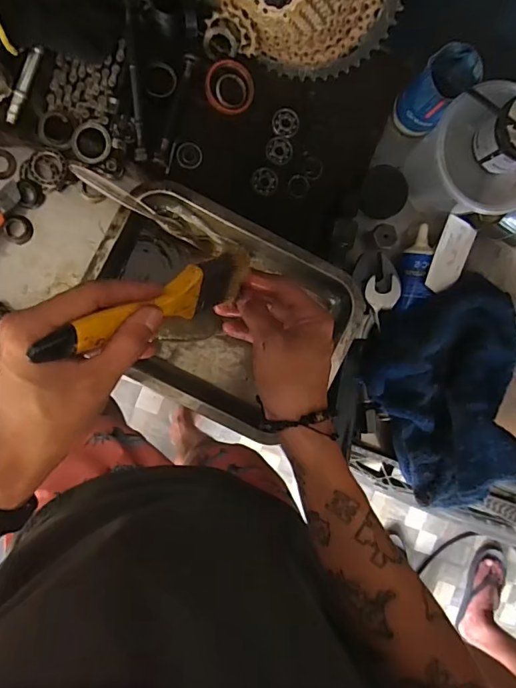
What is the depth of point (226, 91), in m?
0.463
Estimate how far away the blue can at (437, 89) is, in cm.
46.2
